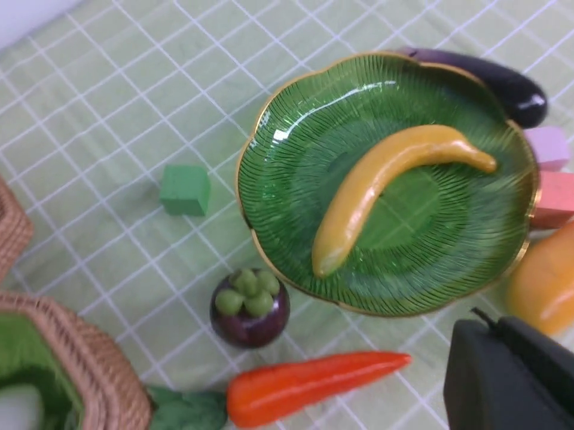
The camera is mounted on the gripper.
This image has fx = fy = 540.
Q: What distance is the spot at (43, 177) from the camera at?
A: roughly 521 millimetres
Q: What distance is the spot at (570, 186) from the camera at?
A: roughly 419 millimetres
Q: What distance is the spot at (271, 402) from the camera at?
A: roughly 388 millimetres
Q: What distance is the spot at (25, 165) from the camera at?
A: roughly 527 millimetres
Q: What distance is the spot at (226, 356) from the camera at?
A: roughly 441 millimetres
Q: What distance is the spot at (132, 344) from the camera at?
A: roughly 445 millimetres
